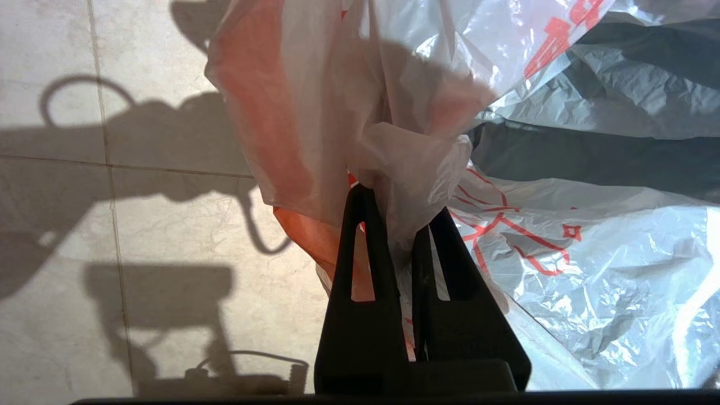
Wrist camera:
Where along the depth axis is point [63, 106], counting from the camera? (Unit: millimeters) A rough figure will do. Format: JSON Answer: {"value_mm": 351}
Which is at a greater distance from the camera, point [98, 64] or point [209, 377]? Format: JSON Answer: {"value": "point [209, 377]"}
Tell me the distance between the camera and point [18, 238]. (Unit: millimeters) A rough figure will do. Format: JSON Answer: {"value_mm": 391}
What's the range from the camera to point [121, 61]? (Unit: millimeters) A rough figure will do. Format: JSON Answer: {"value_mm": 347}
What's the distance from my viewpoint to point [139, 85]? (Unit: millimeters) A rough figure will do. Format: JSON Answer: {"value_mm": 357}
